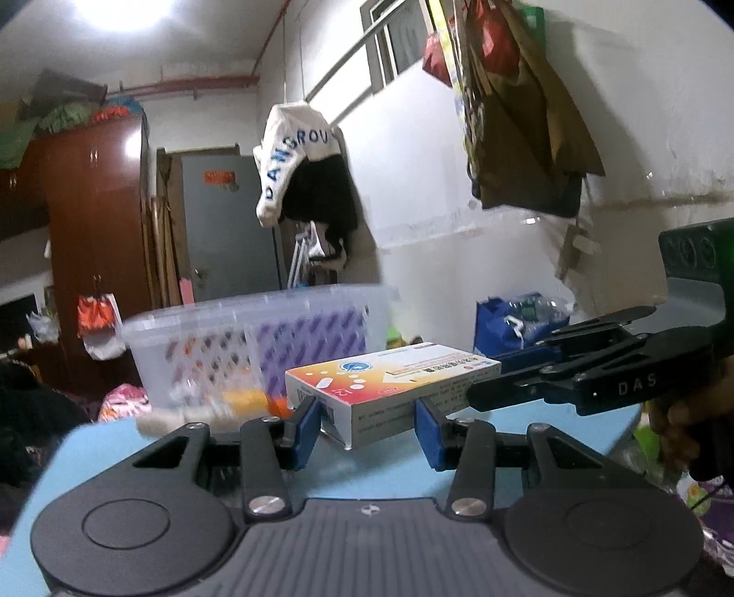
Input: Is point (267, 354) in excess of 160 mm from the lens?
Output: Yes.
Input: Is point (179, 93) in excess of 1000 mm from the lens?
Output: Yes.
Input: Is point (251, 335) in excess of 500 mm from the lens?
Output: No.
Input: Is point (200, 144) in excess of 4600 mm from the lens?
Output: No.
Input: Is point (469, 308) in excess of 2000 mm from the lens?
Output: No.
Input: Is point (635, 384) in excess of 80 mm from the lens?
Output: Yes.
